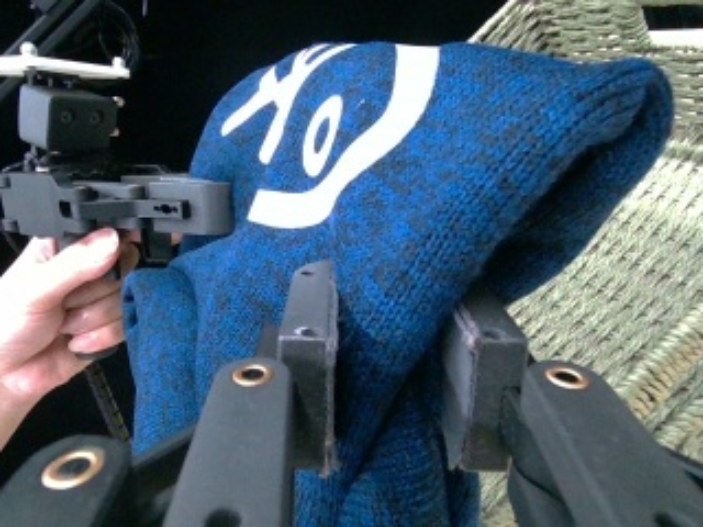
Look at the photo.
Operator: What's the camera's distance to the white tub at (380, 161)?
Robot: There isn't a white tub in this view.
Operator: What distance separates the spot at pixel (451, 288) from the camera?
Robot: Approximately 3 inches.
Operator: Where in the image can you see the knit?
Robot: (396, 363)
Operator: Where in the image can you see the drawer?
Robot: I can't find the drawer in this picture.
